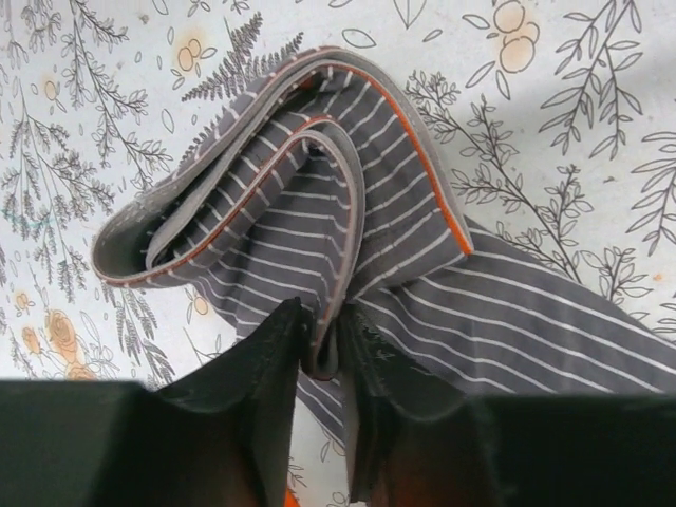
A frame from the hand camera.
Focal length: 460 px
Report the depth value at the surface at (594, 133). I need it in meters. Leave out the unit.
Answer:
0.125
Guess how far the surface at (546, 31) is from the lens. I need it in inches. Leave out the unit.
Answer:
4.9
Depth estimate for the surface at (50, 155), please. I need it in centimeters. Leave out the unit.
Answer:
23.5
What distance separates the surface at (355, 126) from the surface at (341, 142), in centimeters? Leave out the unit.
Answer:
0.7
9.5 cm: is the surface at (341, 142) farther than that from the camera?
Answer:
Yes
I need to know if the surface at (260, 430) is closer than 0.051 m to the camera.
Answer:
No
